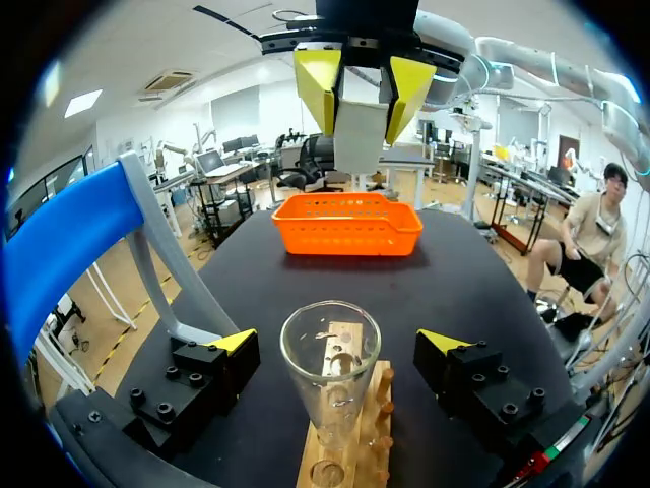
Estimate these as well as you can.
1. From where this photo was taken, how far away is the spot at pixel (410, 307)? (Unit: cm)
31.1 centimeters
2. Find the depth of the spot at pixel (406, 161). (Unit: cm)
153.7 centimeters
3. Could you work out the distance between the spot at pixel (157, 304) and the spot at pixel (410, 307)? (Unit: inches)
14.8 inches
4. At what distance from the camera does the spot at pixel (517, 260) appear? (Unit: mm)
1585 millimeters
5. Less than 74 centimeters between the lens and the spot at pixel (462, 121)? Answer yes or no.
No
